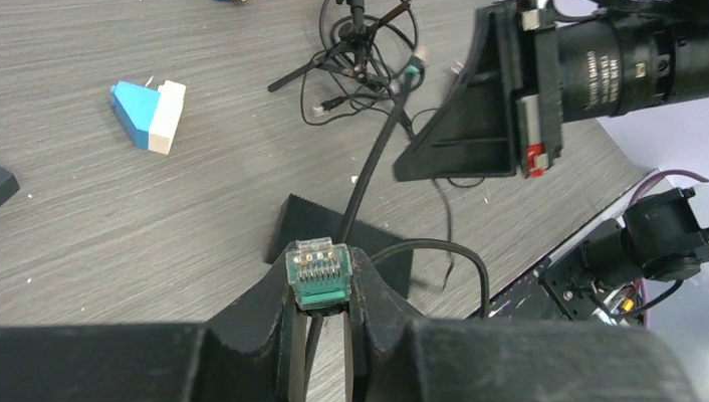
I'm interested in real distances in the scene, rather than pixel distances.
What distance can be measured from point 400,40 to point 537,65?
1.446 ft

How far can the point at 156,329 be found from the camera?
0.109ft

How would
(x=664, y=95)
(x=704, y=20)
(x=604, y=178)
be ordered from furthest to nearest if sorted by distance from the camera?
(x=604, y=178), (x=664, y=95), (x=704, y=20)

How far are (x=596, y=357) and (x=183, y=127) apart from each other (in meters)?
0.448

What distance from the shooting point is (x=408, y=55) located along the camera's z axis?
63.2 centimetres

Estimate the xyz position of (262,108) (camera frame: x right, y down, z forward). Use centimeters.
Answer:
(-10.3, -10.4, 48.1)

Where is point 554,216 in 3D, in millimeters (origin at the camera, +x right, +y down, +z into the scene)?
(272, 21, 605)

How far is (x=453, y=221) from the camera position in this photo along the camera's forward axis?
523 millimetres

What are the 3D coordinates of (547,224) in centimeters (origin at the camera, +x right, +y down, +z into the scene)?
(25.7, 3.2, 59.1)

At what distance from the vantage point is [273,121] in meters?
0.480

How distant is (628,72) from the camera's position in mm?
235

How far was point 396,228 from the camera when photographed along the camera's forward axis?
0.483 metres

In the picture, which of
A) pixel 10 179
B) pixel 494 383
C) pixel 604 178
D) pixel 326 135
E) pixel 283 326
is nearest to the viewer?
pixel 494 383

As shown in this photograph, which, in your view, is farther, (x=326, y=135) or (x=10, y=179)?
(x=326, y=135)

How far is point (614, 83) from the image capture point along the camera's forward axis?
23.8 centimetres

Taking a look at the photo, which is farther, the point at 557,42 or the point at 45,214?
the point at 45,214

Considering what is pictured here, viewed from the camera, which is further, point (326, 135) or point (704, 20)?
point (326, 135)

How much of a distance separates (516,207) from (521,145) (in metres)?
0.354

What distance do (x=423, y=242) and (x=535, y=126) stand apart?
24.1cm

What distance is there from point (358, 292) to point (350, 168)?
0.403m

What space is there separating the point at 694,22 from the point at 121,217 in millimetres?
410

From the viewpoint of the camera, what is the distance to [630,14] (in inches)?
9.49

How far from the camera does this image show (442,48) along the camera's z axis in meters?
0.674
